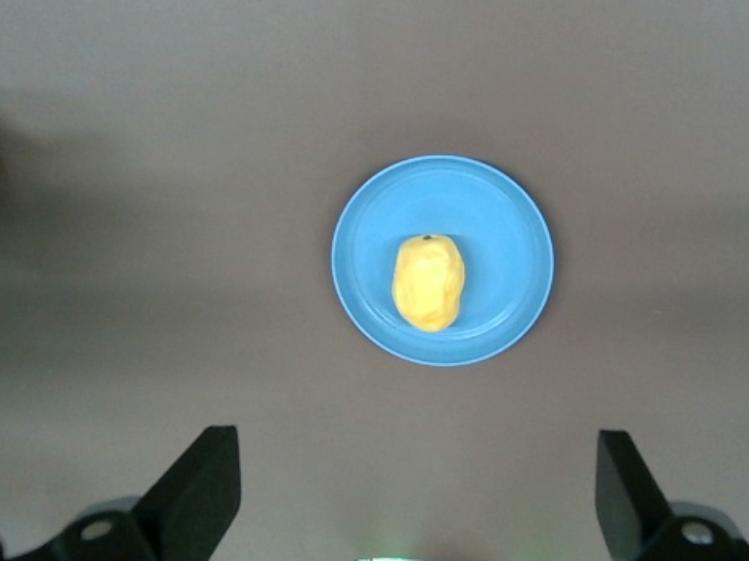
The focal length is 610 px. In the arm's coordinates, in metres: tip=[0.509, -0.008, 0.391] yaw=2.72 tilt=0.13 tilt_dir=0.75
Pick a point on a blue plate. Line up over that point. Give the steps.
Blue plate: pixel (450, 195)
Where the gripper would land: (469, 186)
Error right in the image ≈ -0.017 m
Error up in the image ≈ -0.009 m
Image right, in the arm's axes = (cos(yaw), sin(yaw)) = (cos(2.72), sin(2.72)) = (-0.912, 0.409)
Image up, in the arm's axes = (-sin(yaw), cos(yaw)) = (-0.409, -0.912)
Move = error right × image right + error up × image up = -0.017 × (-0.912, 0.409) + (-0.009) × (-0.409, -0.912) = (0.019, 0.001) m
Goal = tip + move = (0.509, -0.008) + (0.019, 0.001) = (0.528, -0.007) m
Distance to move = √(0.019² + 0.001²) = 0.019 m
Lined up before the move (within 0.02 m)? 0.019 < 0.02, so yes
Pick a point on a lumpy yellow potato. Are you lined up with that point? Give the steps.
Lumpy yellow potato: pixel (430, 275)
Where the gripper would land: (469, 186)
Error right in the image ≈ -0.032 m
Error up in the image ≈ -0.069 m
Image right, in the arm's axes = (cos(yaw), sin(yaw)) = (cos(2.72), sin(2.72)) = (-0.912, 0.409)
Image up, in the arm's axes = (-sin(yaw), cos(yaw)) = (-0.409, -0.912)
Move = error right × image right + error up × image up = -0.032 × (-0.912, 0.409) + (-0.069) × (-0.409, -0.912) = (0.057, 0.050) m
Goal = tip + move = (0.509, -0.008) + (0.057, 0.050) = (0.566, 0.042) m
Distance to move = √(0.057² + 0.050²) = 0.076 m
Lined up (within 0.02 m)? 0.076 ≥ 0.02, so no
